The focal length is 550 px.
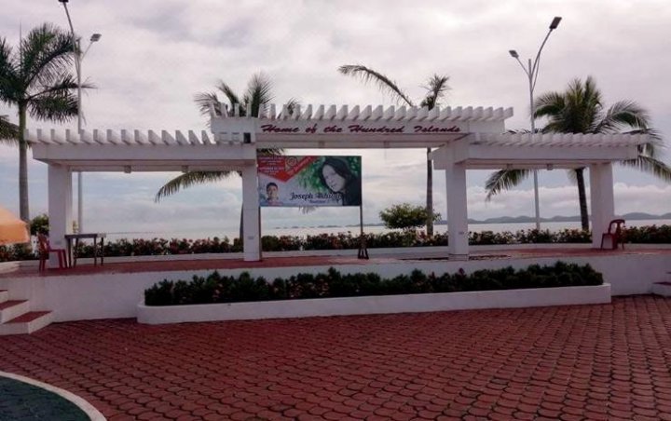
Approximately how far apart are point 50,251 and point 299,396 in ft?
34.5

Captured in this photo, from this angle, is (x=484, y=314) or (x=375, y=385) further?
(x=484, y=314)

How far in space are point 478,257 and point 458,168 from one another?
255cm

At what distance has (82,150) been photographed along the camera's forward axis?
13.3m

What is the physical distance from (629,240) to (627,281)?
247 inches

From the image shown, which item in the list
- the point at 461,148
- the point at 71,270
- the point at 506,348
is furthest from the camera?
the point at 461,148

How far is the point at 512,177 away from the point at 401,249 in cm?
799

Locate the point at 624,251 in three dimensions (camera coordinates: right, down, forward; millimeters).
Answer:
(7839, 1123, 14938)

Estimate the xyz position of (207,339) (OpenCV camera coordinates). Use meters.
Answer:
(-2.00, 2.02, 8.61)

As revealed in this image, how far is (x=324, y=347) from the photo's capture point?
7.89 meters

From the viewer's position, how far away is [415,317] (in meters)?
10.3

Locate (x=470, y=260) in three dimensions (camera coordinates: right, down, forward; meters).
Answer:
(3.25, 1.20, 13.29)

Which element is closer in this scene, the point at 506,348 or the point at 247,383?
the point at 247,383

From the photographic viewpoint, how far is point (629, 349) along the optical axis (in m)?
7.39

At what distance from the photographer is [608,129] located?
877 inches

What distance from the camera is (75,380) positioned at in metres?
6.44

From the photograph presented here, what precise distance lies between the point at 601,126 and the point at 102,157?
18803mm

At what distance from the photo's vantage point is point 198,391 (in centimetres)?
588

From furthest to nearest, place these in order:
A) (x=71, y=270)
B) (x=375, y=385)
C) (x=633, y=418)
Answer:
(x=71, y=270) → (x=375, y=385) → (x=633, y=418)

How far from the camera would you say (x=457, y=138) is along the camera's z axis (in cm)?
1509

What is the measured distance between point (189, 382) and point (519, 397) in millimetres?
3567

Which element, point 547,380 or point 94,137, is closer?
point 547,380

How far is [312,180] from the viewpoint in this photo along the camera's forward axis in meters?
14.7
